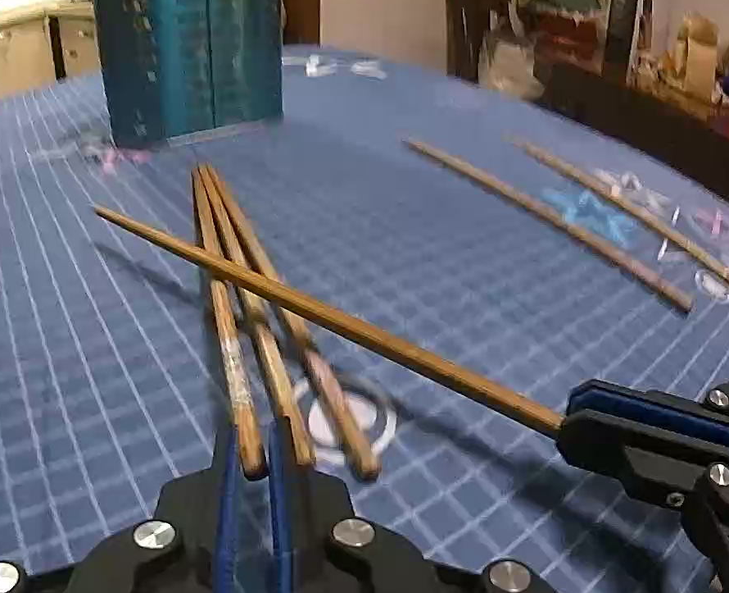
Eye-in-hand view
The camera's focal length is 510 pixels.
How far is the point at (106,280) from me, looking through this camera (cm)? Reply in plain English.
The camera is 20.3 cm from the point at (106,280).
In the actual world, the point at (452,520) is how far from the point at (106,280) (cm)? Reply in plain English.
I'd say 17.3 cm.
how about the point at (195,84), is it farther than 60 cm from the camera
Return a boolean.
False
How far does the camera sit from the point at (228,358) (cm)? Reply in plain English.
Roughly 16.5 cm from the viewpoint.
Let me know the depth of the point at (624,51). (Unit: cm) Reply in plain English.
The point at (624,51) sits about 124.2 cm away.
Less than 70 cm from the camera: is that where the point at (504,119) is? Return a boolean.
True
